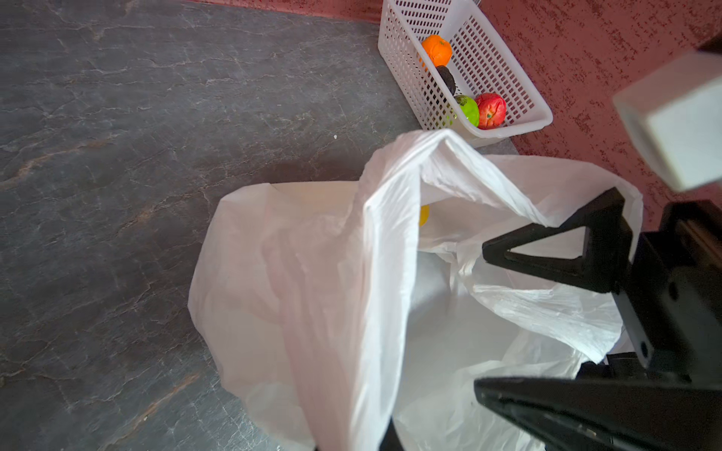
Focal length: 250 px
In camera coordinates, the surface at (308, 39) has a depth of 48.9 cm.
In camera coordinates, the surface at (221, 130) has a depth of 35.2 cm.
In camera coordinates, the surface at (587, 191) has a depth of 15.3 cm.
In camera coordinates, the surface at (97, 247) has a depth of 25.5 cm.
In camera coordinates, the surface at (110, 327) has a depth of 23.6 cm.
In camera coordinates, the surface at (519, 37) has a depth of 60.9 cm.
